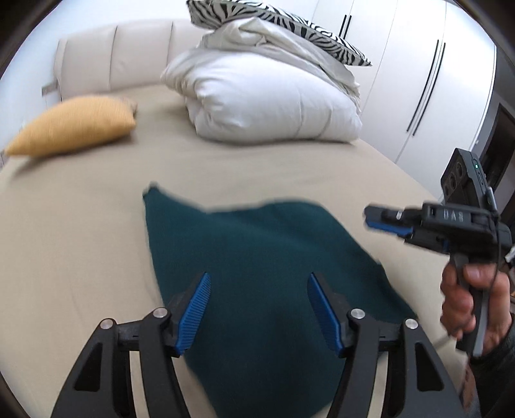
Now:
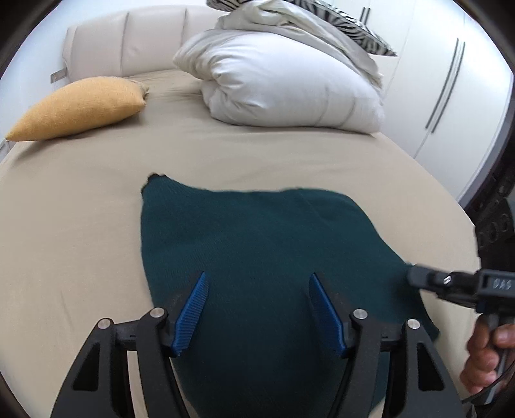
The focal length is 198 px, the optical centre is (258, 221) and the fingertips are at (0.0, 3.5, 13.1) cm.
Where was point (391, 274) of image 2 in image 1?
[366, 274]
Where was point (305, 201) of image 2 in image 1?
[283, 210]
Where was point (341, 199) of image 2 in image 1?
[316, 207]
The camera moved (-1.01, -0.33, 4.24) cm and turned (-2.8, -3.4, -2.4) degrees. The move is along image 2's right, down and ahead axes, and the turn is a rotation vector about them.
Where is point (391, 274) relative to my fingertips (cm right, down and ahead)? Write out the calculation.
Same point in image 1: (366, 274)
Lens distortion: too large to triangulate
Depth by eye ~ 16.2 cm
Right of the camera ~ 13.4 cm
Down from the camera ~ 5.4 cm
From the fingertips = (right, down, depth) - fingertips = (13.4, 5.4, 16.2) - (0.0, 3.5, 13.1) = (13.4, 1.9, 3.1) cm
If I closed now, would that point be between the fingertips? no
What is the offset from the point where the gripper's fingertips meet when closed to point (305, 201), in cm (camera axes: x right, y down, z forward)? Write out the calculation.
Same point in image 1: (283, 210)
Lens distortion: small
With the camera's turn undone = (283, 210) rotated by (2.8, 3.4, 2.4) degrees = (296, 201)
Disparity in x = 296 - 305 = -9 px, too small to triangulate
Depth by eye ~ 21.2 cm
Right of the camera = (x - centre x) * depth / focal length = (305 - 258) * 21.2 / 198 = 5.0 cm
Down from the camera = (y - centre y) * depth / focal length = (201 - 221) * 21.2 / 198 = -2.1 cm
From the fingertips = (right, down, depth) - fingertips = (5.0, -2.1, 21.2) - (0.0, 3.5, 13.1) = (5.0, -5.6, 8.1) cm
If I closed now, would that point be between the fingertips? no
